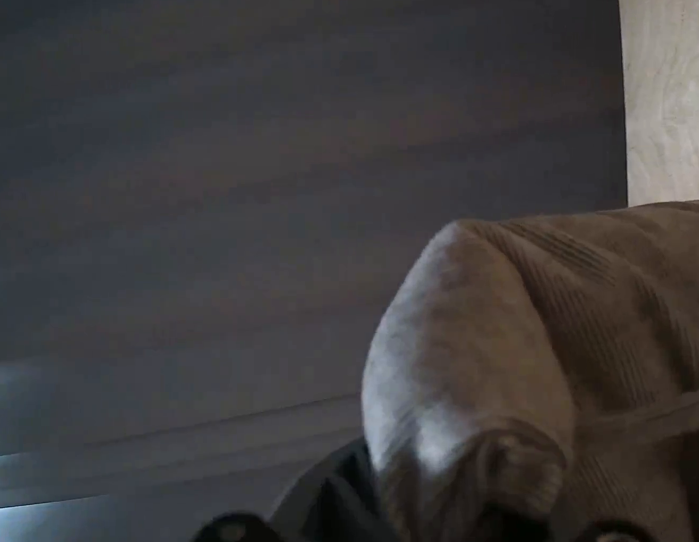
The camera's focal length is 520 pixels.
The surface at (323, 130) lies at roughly 857 mm from the camera.
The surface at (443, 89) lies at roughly 822 mm from the camera.
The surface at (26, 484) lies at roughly 1216 mm from the camera.
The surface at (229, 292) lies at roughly 991 mm from the camera.
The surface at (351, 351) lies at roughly 1038 mm from the camera.
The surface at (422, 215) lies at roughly 916 mm from the camera.
